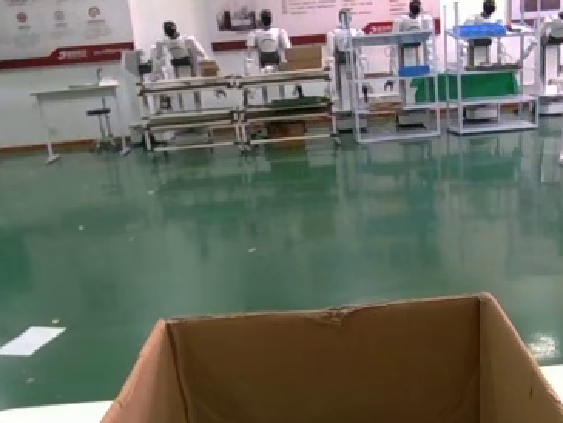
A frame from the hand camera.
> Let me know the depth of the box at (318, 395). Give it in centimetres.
46.1 centimetres
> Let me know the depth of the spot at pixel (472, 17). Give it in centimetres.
661.2 centimetres
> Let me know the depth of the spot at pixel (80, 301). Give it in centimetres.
319.3 centimetres
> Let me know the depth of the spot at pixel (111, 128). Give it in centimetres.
667.8 centimetres
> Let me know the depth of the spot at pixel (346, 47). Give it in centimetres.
626.9 centimetres
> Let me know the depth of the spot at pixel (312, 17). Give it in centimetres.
674.2 centimetres
